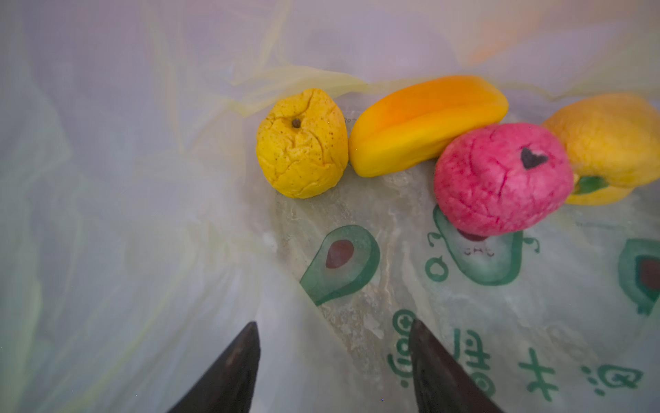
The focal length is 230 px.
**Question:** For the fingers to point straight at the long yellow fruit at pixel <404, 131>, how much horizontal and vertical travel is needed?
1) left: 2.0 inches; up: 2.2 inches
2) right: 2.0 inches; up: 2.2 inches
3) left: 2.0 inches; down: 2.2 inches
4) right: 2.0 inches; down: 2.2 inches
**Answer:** 2) right: 2.0 inches; up: 2.2 inches

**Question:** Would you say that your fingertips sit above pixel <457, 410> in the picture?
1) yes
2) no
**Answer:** 1) yes

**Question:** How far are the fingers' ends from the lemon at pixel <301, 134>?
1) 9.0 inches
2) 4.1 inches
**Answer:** 2) 4.1 inches

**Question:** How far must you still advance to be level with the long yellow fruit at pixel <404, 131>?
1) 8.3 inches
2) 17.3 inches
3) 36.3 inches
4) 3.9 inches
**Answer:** 4) 3.9 inches

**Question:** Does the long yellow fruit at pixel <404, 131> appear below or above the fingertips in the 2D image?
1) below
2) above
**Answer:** 2) above

